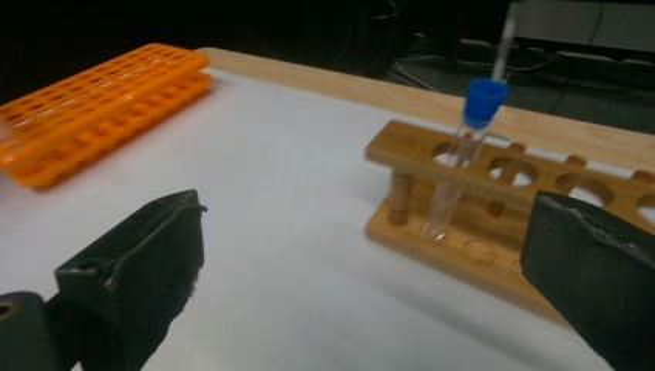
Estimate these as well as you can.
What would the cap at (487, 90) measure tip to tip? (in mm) About 21 millimeters.
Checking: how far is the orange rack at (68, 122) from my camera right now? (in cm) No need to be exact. Approximately 34 centimeters.
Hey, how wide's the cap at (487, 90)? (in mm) That'd be about 14 millimeters.
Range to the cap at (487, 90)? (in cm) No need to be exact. 15 centimeters from the camera.
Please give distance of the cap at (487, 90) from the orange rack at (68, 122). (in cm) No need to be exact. Roughly 38 centimeters.
